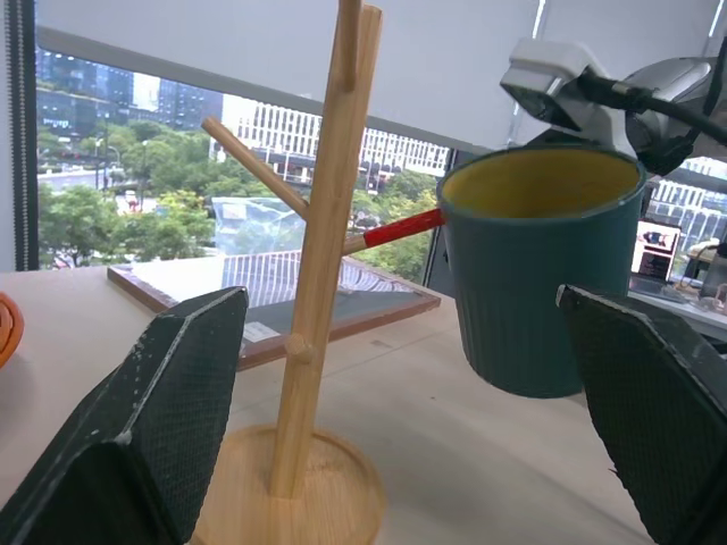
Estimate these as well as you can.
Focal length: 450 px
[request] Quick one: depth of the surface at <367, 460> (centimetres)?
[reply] about 30.7 centimetres
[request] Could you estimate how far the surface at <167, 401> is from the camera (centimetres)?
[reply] about 6.4 centimetres
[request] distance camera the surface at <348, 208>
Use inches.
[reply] about 8.4 inches
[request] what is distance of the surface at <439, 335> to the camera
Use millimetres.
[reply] about 587 millimetres
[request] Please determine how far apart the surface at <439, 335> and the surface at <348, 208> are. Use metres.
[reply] about 0.404 metres
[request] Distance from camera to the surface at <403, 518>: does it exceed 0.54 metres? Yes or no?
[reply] no
